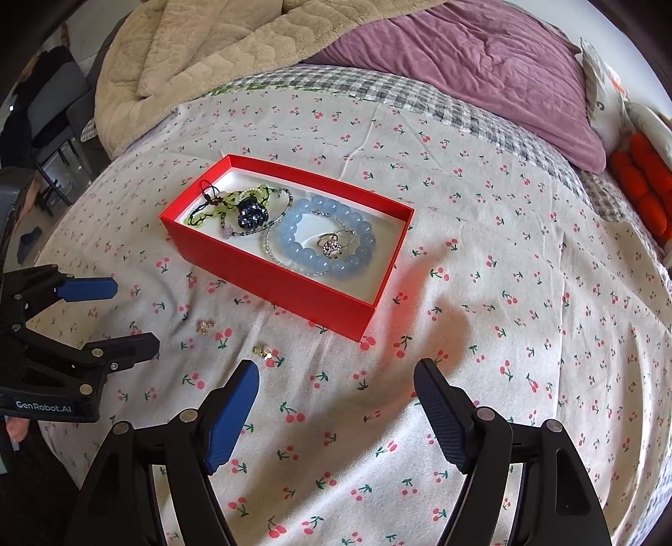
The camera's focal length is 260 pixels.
Comparing the point at column 350, row 266 and the point at column 243, row 148, the more distant object is the point at column 243, row 148.
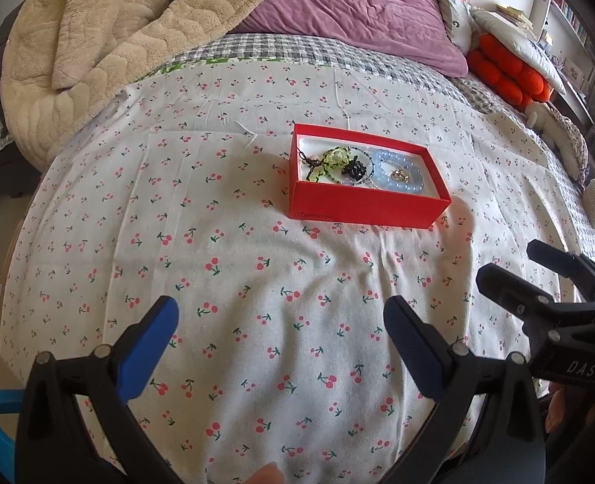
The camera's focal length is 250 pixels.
Comparing the point at column 307, row 19 and the point at column 198, row 260, the more distant object is the point at column 307, row 19.
